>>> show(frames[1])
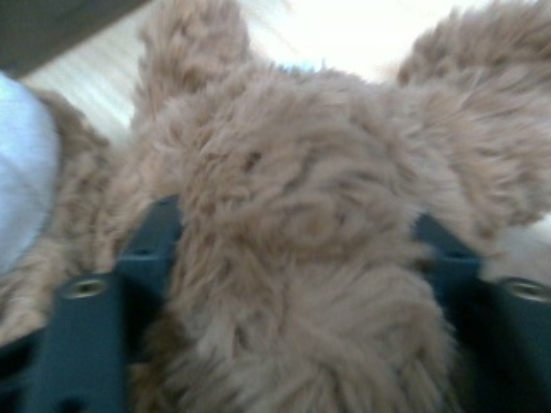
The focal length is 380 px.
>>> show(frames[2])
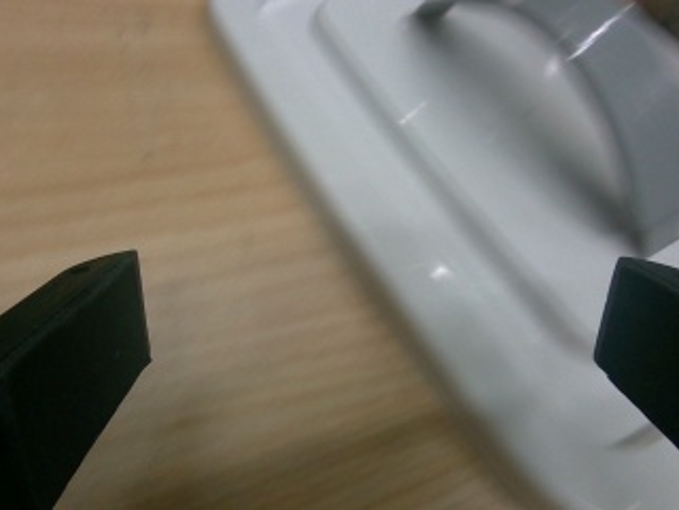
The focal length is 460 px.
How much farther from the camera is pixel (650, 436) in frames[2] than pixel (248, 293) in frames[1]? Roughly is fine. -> 4cm
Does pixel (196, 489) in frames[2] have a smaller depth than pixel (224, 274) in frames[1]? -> No
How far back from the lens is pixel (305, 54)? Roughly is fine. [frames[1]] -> 21cm
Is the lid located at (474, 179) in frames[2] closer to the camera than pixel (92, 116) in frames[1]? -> Yes
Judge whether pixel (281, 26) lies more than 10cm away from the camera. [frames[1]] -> Yes
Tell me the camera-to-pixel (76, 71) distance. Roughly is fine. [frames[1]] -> 20cm
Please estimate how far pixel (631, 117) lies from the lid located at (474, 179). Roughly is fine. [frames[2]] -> 5cm
